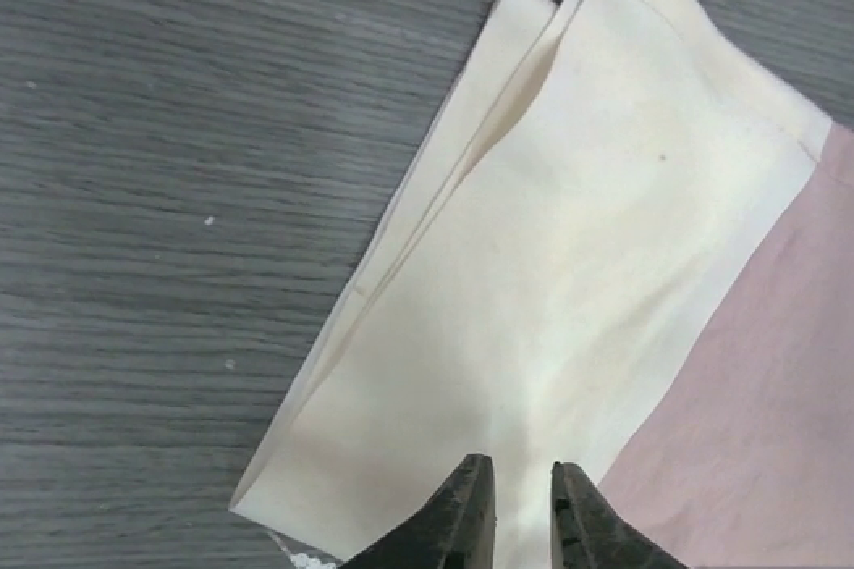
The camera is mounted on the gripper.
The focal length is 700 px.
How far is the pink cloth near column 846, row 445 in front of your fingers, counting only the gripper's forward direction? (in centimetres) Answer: That'd be 4.1 cm.
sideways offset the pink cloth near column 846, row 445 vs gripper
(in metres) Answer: For the pink cloth near column 846, row 445: 0.099 m right.
